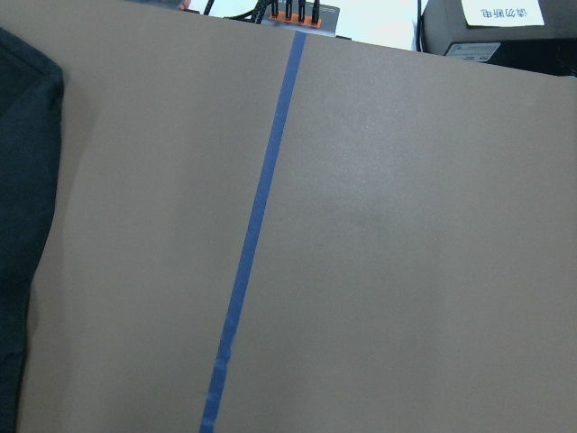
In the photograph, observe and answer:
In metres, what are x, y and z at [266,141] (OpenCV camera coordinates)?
(-0.019, -0.061, 0.344)

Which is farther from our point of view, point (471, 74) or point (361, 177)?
point (471, 74)

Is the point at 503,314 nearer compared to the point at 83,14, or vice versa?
the point at 503,314

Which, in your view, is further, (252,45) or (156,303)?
(252,45)

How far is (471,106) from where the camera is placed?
355mm

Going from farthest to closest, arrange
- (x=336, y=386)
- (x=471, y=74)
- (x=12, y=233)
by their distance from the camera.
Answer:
(x=471, y=74) → (x=12, y=233) → (x=336, y=386)

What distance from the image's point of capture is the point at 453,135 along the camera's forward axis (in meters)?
0.348

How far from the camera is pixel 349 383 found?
0.296m

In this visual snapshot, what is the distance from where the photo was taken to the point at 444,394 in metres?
0.295

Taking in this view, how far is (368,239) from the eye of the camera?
0.323 meters

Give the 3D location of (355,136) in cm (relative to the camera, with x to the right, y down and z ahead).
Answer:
(5.5, -6.5, 34.6)

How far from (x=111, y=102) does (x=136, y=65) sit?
1.57 inches

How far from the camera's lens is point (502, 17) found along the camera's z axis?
0.419 meters

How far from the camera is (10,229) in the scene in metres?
0.317

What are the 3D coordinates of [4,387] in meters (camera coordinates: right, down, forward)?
(-0.193, 0.117, 0.280)

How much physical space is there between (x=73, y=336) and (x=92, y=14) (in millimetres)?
278

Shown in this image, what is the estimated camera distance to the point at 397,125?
0.349 metres

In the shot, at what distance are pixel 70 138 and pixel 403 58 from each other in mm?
290

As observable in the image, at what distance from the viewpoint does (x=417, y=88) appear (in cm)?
35.8

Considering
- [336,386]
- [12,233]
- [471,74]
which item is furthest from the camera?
[471,74]

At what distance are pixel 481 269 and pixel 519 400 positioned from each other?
3.72 inches

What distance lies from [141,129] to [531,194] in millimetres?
322
